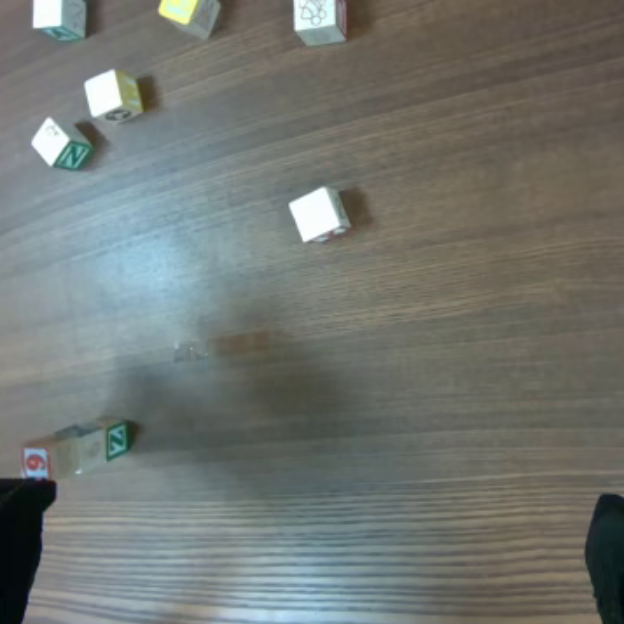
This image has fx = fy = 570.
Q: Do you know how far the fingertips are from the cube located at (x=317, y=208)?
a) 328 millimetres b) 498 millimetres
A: a
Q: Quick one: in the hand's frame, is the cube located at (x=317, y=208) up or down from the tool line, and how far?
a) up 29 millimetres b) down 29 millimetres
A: b
